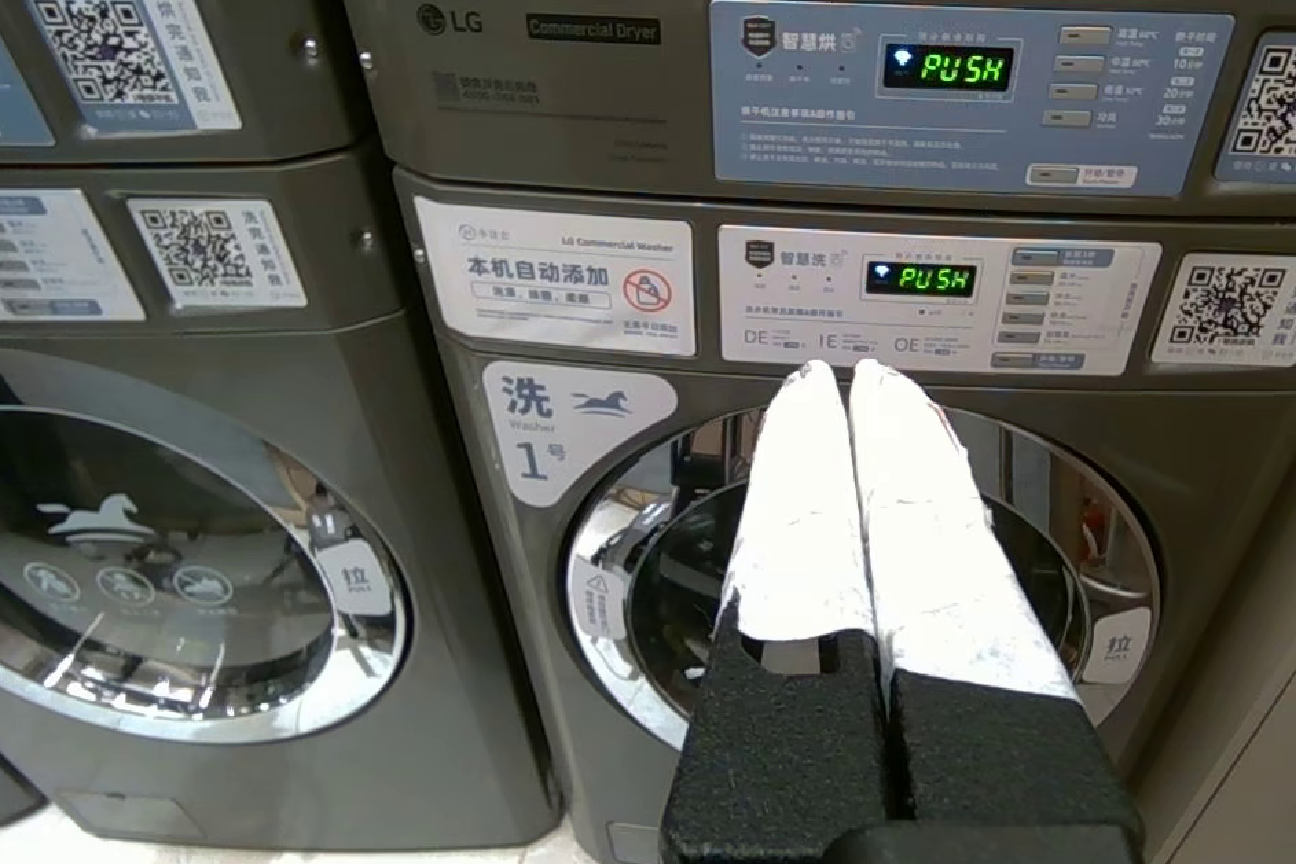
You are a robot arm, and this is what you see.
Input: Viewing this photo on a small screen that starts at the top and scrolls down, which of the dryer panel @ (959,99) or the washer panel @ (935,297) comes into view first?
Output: the dryer panel
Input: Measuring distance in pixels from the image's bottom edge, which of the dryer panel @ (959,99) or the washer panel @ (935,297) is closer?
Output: the washer panel
